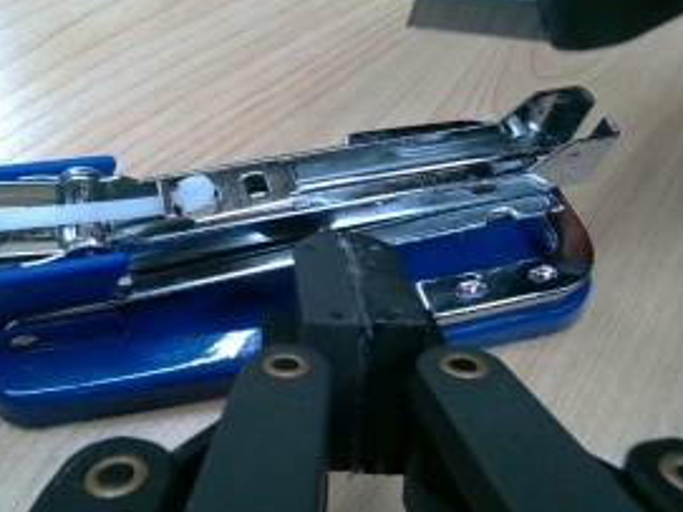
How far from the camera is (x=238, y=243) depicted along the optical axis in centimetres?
10.1

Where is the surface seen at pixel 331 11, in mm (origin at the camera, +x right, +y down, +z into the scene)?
(-4, -88, 200)

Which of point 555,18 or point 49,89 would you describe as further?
point 49,89

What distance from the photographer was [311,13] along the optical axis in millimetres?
197

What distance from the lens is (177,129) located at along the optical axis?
0.501 ft

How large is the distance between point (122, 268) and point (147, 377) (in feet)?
0.076

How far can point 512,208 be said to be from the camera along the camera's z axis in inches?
4.93

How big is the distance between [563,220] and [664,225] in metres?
0.048

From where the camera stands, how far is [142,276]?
9.8cm

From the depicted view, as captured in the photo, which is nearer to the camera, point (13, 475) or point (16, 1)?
point (13, 475)

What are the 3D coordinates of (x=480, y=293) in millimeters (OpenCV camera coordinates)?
(29, 8, 118)

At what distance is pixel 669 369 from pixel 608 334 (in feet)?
0.048

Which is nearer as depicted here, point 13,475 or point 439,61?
point 13,475

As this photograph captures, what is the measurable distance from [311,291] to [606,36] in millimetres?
70

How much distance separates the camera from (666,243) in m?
0.158

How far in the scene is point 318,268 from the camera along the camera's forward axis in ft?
0.256

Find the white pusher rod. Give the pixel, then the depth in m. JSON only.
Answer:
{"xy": [3, 223], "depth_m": 0.087}

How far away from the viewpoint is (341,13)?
200mm

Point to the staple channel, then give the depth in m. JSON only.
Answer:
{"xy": [407, 177], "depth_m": 0.115}
